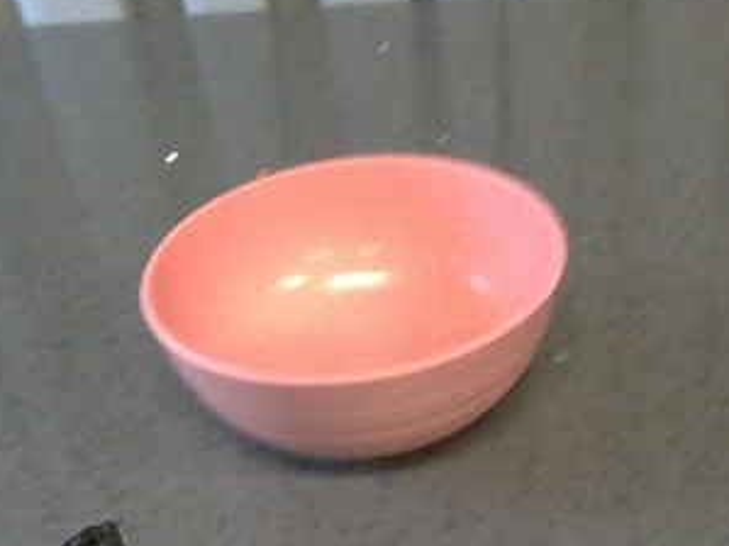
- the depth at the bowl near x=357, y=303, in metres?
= 0.381
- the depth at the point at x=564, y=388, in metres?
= 0.332
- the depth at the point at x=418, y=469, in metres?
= 0.308
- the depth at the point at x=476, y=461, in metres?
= 0.307
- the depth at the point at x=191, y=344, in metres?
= 0.325
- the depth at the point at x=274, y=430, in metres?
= 0.285
